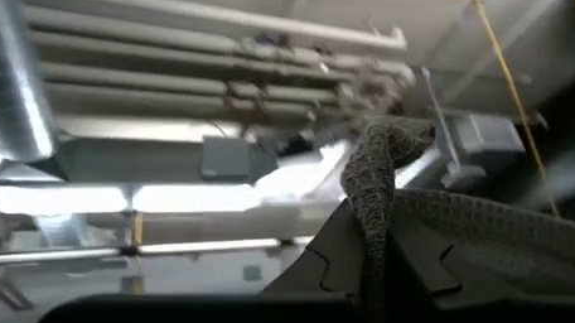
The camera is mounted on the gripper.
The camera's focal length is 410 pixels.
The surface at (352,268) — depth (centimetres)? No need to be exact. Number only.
7
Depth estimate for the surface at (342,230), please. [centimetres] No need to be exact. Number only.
8
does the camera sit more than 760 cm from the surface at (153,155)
no
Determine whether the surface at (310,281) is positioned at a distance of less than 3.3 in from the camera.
yes
